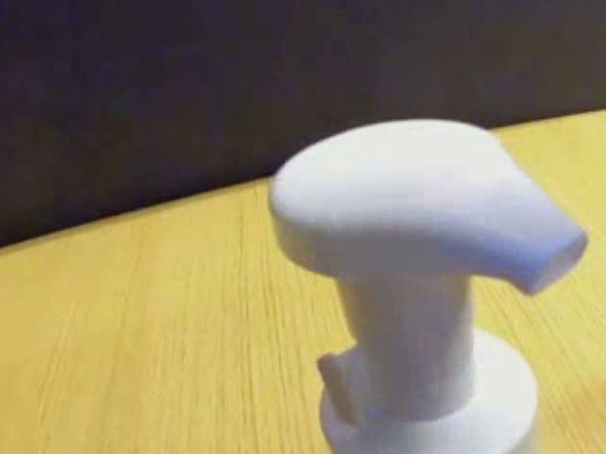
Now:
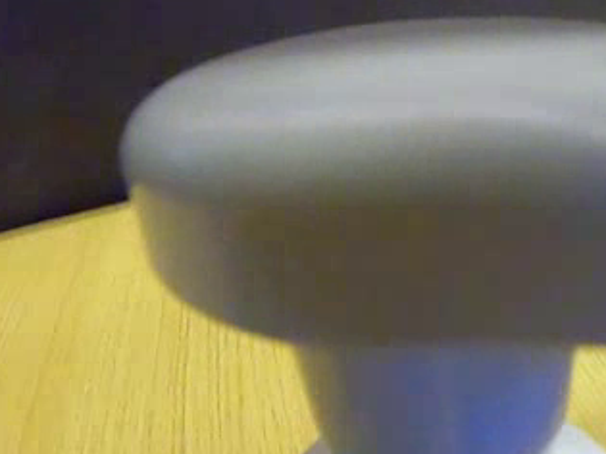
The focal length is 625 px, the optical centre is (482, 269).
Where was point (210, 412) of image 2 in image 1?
[275, 380]
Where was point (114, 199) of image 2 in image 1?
[163, 199]
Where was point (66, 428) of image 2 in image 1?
[144, 404]
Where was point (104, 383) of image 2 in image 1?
[177, 365]
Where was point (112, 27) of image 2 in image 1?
[163, 47]
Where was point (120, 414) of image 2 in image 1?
[194, 390]
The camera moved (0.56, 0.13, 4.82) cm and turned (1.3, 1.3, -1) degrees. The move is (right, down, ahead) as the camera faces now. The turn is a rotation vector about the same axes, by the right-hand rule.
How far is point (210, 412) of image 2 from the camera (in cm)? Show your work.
Match in image 1: (275, 380)
Lens distortion: too large to triangulate
Depth ≈ 24.0 cm
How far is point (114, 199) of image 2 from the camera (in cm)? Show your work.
Match in image 1: (163, 199)
Lens distortion: too large to triangulate
Depth ≈ 37.9 cm
